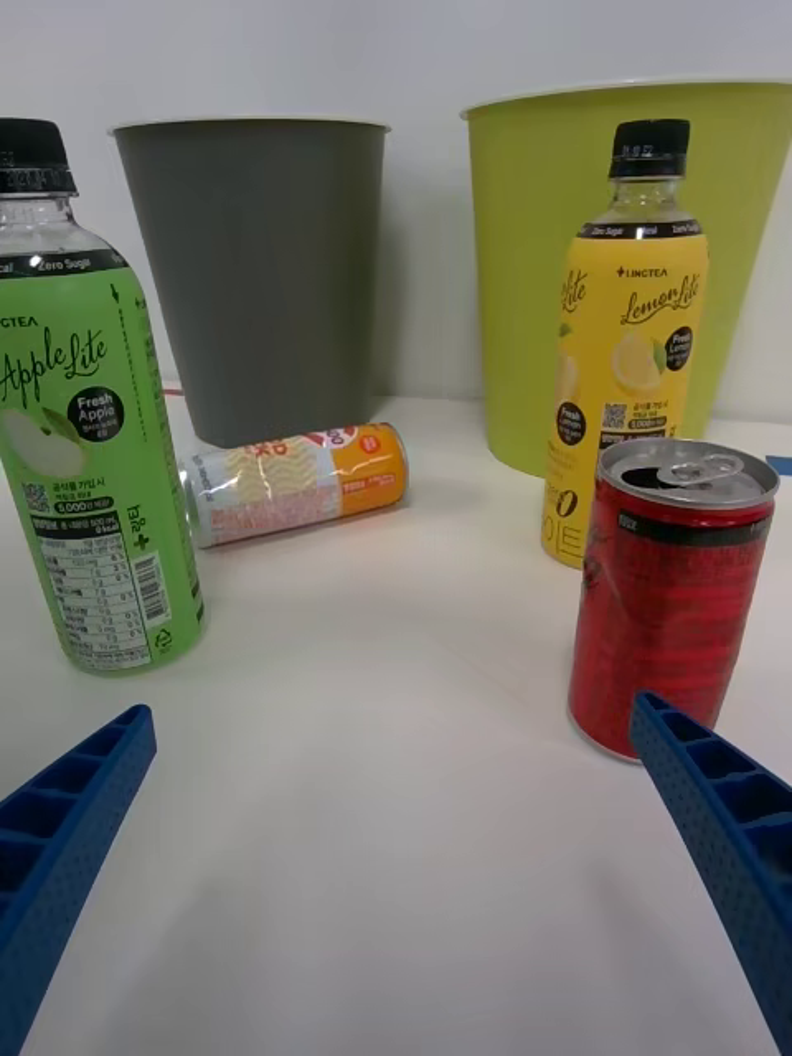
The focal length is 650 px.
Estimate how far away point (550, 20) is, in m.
0.469
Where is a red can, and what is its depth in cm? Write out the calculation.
Pixel: (669, 594)
Edges: (581, 587), (748, 615)
Size in the image = √((748 - 581)² + (615 - 587)²) = 169 px
True size ≈ 5.2 cm
Depth = focal length × true size / size in the image = 650 × 5.2 / 169 = 20.0 cm
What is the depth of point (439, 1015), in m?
0.161
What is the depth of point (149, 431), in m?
0.245
